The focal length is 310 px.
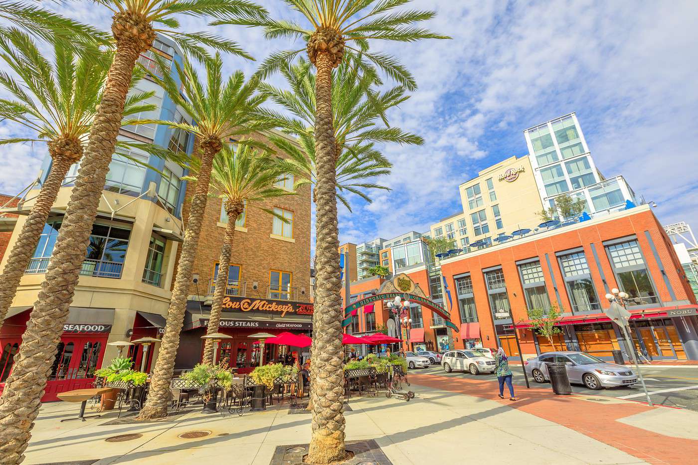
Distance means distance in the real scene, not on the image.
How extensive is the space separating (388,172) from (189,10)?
1198 cm

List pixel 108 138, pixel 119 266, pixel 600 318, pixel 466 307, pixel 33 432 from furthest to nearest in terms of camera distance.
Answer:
pixel 466 307, pixel 600 318, pixel 119 266, pixel 33 432, pixel 108 138

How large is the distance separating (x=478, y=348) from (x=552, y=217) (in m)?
34.8

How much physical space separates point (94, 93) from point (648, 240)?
41.0 meters

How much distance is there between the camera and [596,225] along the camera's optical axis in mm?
31297

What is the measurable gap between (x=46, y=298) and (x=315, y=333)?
21.7 ft

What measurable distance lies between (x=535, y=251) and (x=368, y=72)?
3246cm

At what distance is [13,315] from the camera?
14.4m

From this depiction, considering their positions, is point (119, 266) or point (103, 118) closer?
point (103, 118)

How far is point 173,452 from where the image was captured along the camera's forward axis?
655 cm

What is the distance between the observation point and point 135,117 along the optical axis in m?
20.6

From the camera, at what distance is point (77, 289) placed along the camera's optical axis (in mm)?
15664

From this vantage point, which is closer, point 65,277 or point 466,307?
point 65,277

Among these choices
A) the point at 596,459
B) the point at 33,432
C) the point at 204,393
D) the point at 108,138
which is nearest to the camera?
the point at 596,459

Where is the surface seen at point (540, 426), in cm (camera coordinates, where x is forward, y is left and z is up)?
(763, -476, -484)

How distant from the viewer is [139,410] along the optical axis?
11.3 meters

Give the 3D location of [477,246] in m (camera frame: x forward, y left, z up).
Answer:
(42.09, -17.69, -1.98)

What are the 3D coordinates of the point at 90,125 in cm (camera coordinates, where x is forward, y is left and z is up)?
(1328, 1120, 464)

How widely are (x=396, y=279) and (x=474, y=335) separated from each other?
23713mm

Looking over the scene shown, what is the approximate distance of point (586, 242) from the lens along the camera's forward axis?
104 feet

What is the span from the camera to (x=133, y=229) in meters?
18.0

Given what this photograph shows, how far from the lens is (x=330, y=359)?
20.5ft

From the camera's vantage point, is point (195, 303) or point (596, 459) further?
point (195, 303)
